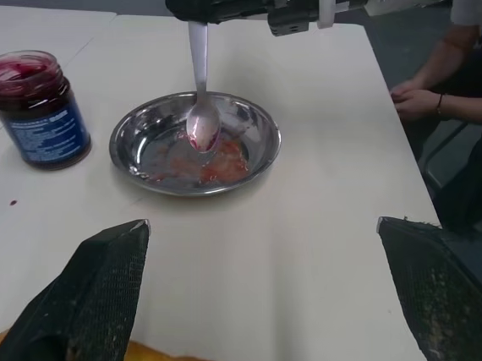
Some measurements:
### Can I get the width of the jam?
0.054 m

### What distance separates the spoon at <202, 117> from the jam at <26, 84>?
0.122 m

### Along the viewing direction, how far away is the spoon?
0.253 m

